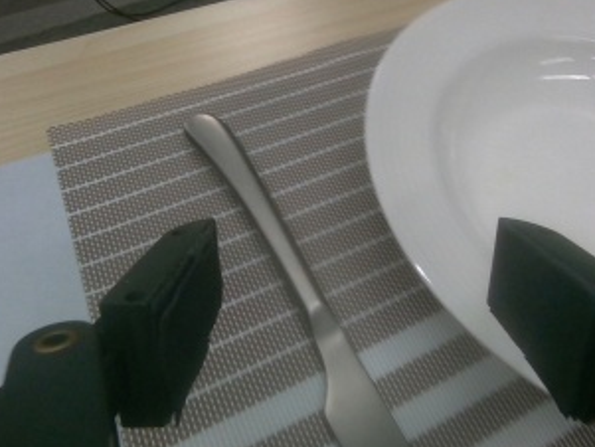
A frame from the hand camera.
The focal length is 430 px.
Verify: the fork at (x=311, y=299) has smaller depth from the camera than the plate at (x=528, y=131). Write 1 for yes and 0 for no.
1
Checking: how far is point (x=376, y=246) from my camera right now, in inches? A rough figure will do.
~7 in
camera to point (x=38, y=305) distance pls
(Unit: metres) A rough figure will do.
~0.16 m
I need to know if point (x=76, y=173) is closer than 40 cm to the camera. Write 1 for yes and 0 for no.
1
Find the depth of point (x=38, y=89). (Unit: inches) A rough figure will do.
~9 in
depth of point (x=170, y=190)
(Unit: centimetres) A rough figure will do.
~19 cm
